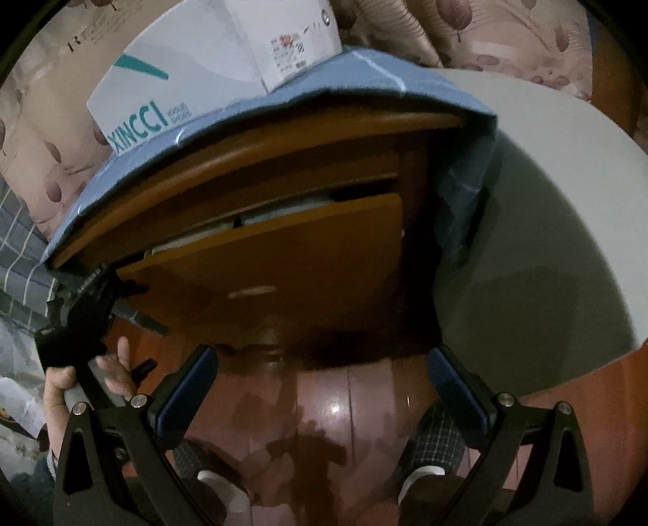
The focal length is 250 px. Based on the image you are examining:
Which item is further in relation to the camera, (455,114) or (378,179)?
(378,179)

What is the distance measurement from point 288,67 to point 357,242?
176 mm

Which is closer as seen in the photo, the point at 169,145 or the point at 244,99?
the point at 169,145

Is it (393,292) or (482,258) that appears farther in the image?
(393,292)

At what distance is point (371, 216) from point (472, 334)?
19.9cm

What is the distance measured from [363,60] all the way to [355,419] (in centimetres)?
56.3

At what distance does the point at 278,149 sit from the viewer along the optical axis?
137 mm

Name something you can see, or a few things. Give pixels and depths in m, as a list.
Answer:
- drawer (280, 258): 0.240 m

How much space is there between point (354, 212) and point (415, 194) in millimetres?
68

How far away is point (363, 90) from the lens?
101mm

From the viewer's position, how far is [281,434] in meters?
0.444

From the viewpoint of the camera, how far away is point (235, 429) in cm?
46.4

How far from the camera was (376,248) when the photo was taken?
238mm

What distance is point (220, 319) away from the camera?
0.373m

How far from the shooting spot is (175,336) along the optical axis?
0.651 metres

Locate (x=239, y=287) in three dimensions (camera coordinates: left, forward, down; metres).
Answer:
(0.096, 0.280, 0.016)

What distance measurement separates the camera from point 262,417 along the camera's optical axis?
18.61 inches

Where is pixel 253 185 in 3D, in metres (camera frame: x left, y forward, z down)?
(0.057, 0.190, -0.071)
